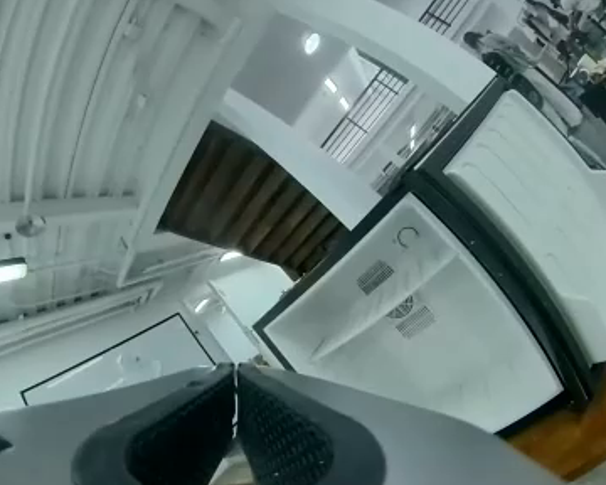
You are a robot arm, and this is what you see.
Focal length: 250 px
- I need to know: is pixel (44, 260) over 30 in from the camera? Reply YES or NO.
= YES
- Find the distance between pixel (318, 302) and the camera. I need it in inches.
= 26.1
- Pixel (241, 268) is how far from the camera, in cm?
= 393.7
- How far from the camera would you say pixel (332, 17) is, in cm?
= 108.2
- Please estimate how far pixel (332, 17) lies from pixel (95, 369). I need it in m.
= 2.359
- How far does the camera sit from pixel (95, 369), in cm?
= 106.6
